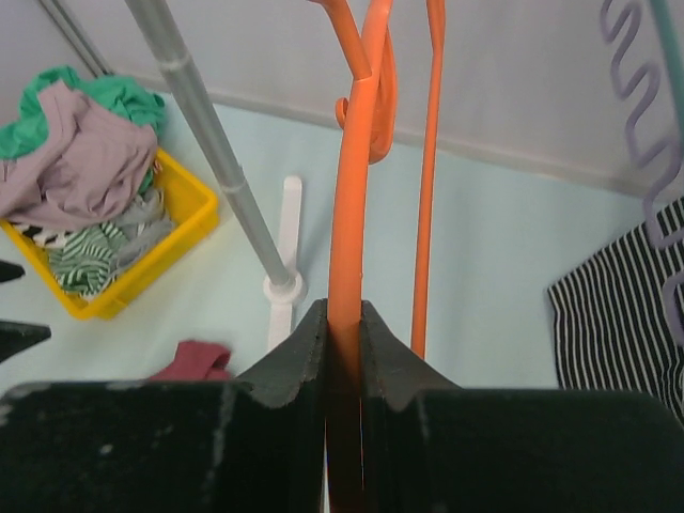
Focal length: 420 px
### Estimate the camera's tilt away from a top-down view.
28°

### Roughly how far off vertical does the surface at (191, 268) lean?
90°

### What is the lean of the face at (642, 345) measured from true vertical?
65°

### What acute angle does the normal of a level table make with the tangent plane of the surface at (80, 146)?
78°

